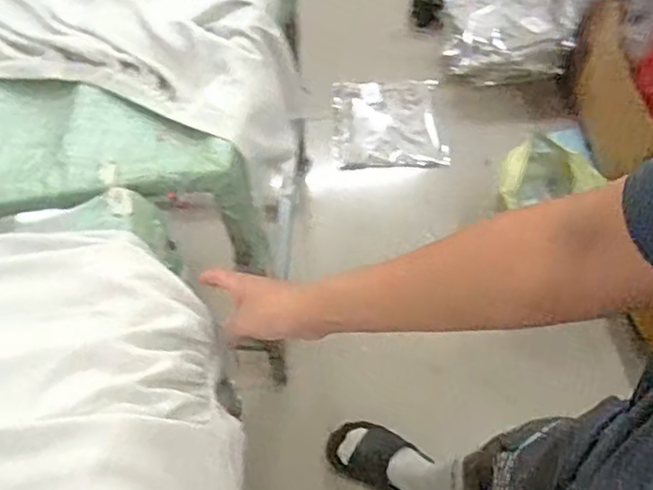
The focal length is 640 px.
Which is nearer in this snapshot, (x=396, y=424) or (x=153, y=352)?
(x=153, y=352)

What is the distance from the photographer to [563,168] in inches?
51.91

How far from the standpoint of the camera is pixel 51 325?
59.3 centimetres

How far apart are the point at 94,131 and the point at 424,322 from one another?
52.2 cm

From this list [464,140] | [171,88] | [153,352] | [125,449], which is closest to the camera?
[125,449]

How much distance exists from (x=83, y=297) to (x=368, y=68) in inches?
50.49

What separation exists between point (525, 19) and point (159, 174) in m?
1.241

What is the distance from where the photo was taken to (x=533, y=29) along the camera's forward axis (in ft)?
5.283

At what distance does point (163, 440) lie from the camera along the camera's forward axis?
21.10 inches

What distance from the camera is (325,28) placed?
1.748 metres

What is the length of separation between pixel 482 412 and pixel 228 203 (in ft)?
2.617

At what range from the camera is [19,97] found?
908 mm

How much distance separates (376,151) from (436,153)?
152 millimetres

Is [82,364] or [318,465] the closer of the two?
[82,364]

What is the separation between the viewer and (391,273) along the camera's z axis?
47.1 cm

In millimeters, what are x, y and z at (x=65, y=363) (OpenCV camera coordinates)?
(-233, 105, 568)

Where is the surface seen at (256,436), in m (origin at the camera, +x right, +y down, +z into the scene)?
(-0.142, 0.390, 1.303)

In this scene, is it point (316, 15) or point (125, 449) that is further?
point (316, 15)

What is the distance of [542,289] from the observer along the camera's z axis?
1.358 feet

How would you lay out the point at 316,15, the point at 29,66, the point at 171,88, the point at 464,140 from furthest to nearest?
1. the point at 316,15
2. the point at 464,140
3. the point at 29,66
4. the point at 171,88

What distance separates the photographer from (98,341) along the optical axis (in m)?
0.575

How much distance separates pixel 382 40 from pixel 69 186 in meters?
1.198

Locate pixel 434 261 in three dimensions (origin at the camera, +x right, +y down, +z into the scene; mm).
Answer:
(76, 12, 449)
